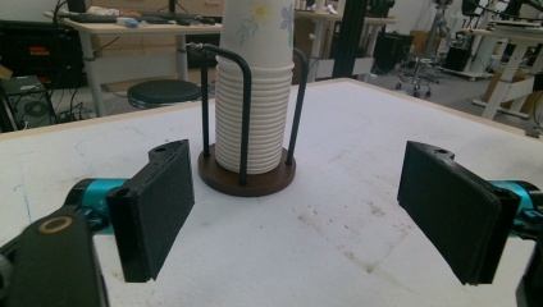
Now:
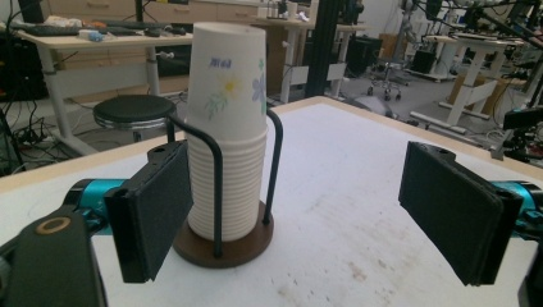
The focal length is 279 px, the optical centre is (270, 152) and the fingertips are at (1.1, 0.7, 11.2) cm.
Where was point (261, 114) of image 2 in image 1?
[289, 45]
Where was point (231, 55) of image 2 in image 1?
out of view
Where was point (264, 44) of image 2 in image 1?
out of view
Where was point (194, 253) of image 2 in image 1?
[220, 181]
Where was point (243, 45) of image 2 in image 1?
out of view
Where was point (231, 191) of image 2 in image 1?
[257, 120]
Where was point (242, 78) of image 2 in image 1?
[272, 4]
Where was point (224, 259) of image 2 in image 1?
[248, 187]
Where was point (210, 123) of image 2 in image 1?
[242, 48]
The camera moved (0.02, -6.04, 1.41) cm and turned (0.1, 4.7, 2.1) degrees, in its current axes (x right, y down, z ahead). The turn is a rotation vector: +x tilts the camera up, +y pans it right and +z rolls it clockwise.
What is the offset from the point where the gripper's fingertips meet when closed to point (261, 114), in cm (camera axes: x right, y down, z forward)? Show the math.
Match in image 1: (289, 45)
Lens distortion: small
Without the rotation = (289, 45) rotated by (-0.1, -4.7, -2.1) degrees = (262, 46)
Parallax in y = 46 - 114 = -68 px
Pixels from centre = 46 - 152 = -106 px
Depth = (focal length · move down - pixels from centre · move ahead) / parallax = (279 · (-6.04) - (-106) · 1.41) / (-68) = (-1685.16 - (-149.46)) / (-68) = -1535.7 / (-68) = 22.6 cm
Right of the camera = (x - centre x) · depth / focal length = (261 - 270) · 22.6 / 279 = -0.7 cm
Down from the camera = (y - centre y) · depth / focal length = (114 - 152) · 22.6 / 279 = -3.1 cm
Offset = (right, down, depth) - fingertips = (-0.7, -3.1, 22.6) - (1.1, 0.7, 11.2) = (-1.8, -3.8, 11.4) cm
Between the fingers? no
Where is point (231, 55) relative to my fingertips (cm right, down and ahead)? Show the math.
Match in image 1: out of view, so can't triangulate
Depth by eye ≈ 18.9 cm
Right of the camera = (x - centre x) · depth / focal length = (231 - 270) · 18.9 / 279 = -2.6 cm
Down from the camera = (y - centre y) · depth / focal length = (55 - 152) · 18.9 / 279 = -6.6 cm
Offset = (right, down, depth) - fingertips = (-2.6, -6.6, 18.9) - (1.1, 0.7, 11.2) = (-3.7, -7.3, 7.7) cm
Between the fingers? no
